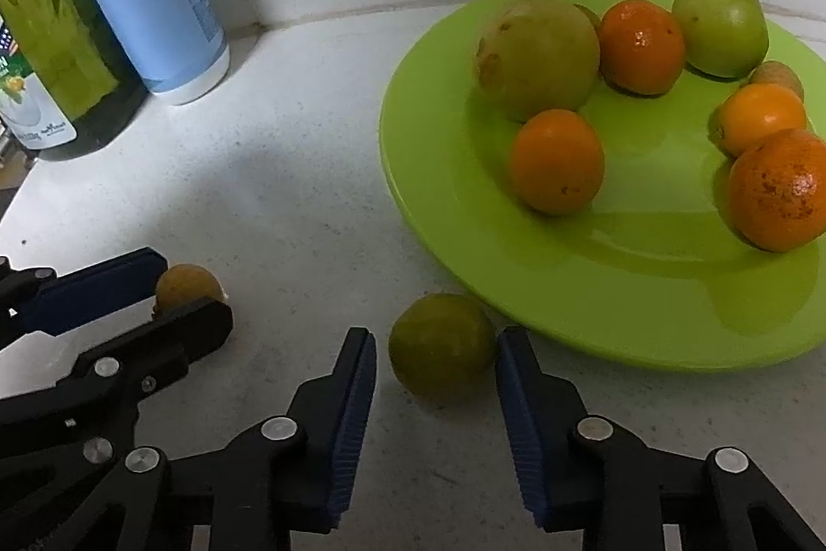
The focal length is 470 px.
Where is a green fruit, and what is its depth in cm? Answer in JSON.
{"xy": [442, 347], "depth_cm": 11.3}
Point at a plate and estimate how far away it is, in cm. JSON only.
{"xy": [650, 300], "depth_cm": 12.3}
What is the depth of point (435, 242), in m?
0.14
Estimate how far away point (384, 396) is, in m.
0.13
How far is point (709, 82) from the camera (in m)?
0.19
